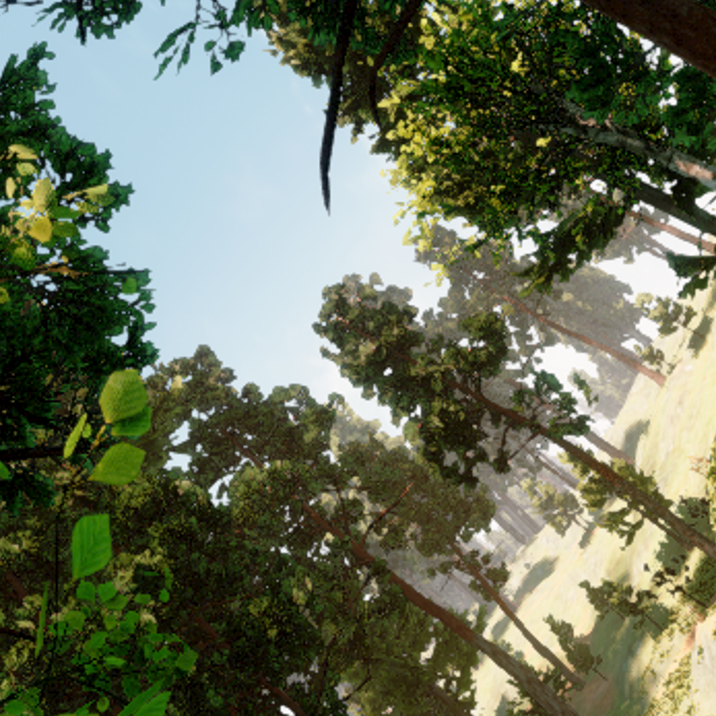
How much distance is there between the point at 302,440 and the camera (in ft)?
141

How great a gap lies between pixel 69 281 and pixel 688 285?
24.7 meters

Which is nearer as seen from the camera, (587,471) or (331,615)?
(331,615)

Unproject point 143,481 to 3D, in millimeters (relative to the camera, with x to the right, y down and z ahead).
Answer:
(-9159, 5283, 29016)

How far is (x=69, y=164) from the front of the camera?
1042 centimetres

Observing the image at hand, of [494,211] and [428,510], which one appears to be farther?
[428,510]

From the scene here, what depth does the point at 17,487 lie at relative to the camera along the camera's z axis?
15179 mm

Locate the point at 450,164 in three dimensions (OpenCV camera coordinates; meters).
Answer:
(2.43, -5.02, 16.80)

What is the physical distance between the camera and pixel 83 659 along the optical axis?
501cm

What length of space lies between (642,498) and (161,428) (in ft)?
96.6

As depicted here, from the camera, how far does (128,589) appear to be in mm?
24240

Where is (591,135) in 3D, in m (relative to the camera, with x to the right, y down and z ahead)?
(5.75, -5.48, 15.82)

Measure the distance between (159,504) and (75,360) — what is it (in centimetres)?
2166

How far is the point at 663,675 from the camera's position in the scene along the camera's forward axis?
32.1m

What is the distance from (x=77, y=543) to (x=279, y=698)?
92.6ft

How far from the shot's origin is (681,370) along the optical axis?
53.0 meters

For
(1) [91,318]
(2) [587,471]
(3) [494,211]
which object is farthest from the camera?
(2) [587,471]

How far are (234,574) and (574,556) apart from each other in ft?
185

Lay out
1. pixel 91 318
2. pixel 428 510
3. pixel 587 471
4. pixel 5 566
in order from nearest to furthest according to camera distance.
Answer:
1. pixel 91 318
2. pixel 5 566
3. pixel 587 471
4. pixel 428 510

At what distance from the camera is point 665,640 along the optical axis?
33.2 metres

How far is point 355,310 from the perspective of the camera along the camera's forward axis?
35576mm

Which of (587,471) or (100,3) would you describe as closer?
(100,3)

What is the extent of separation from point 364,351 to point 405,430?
5.17 meters
